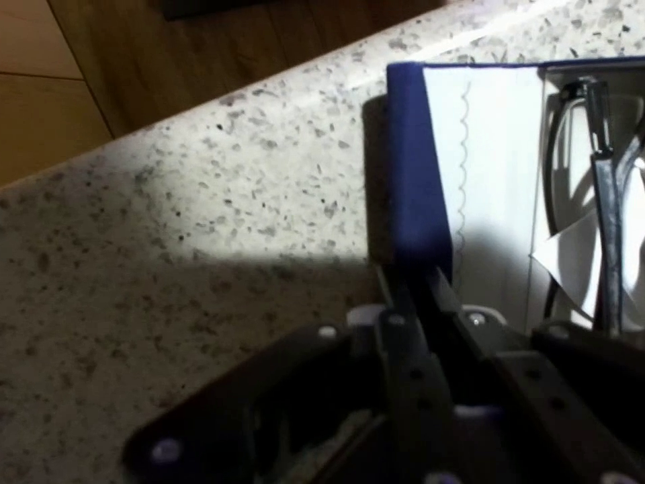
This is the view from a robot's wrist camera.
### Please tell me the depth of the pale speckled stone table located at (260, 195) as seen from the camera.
0.197 m or so.

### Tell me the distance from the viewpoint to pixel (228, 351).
0.216 m, roughly.

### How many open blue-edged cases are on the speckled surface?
There is one open blue-edged case.

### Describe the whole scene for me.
A dark gripper reaches in from the bottom of the view, over a pale speckled surface that is partly lit and partly in shadow. Near its tips is an open container with a dark blue edge and a white inner flap, holding dark, thin-framed items that look like glasses. Brown wood-look surfaces can be seen beyond the edge of the speckled top.

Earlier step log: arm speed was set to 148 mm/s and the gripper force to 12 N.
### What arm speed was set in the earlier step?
The arm speed was set to 148 mm/s.

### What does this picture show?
It shows a dark gripper at the blue edge of an open container on a pale speckled surface.

